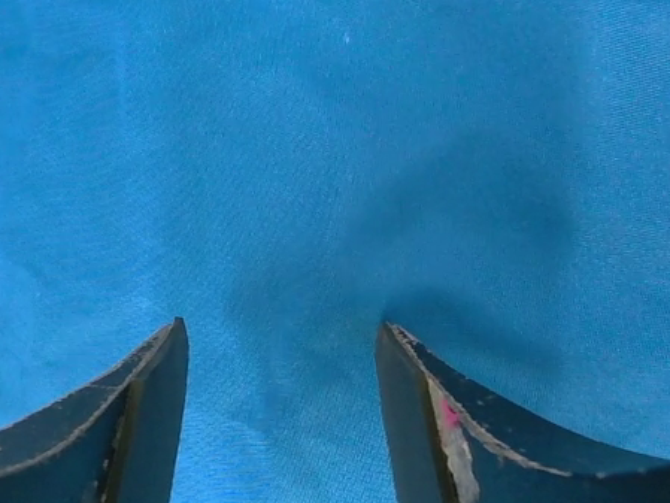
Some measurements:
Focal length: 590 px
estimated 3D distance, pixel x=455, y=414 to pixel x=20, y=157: 6.3 in
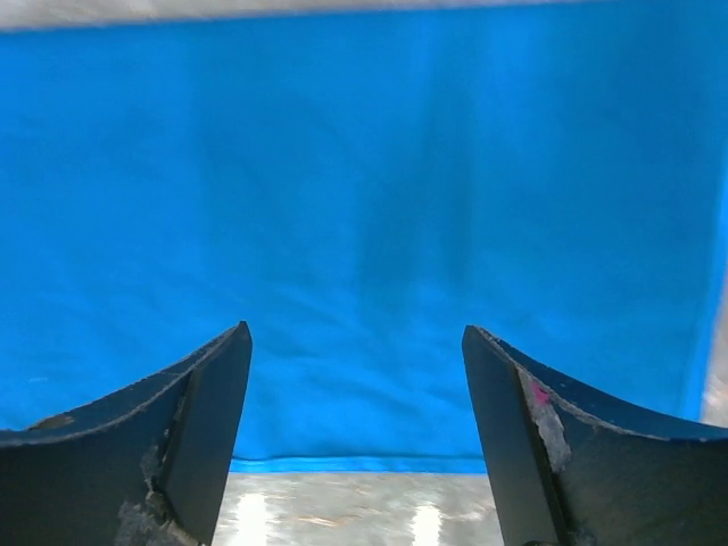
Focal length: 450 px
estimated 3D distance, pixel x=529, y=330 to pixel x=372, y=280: 3.4 in
